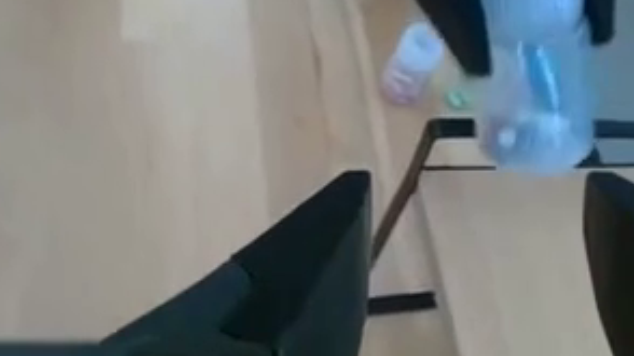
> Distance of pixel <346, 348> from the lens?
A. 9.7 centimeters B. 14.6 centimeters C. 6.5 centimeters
A
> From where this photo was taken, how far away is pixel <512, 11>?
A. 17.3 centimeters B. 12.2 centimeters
A
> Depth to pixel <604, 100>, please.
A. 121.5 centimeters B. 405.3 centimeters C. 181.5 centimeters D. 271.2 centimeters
C
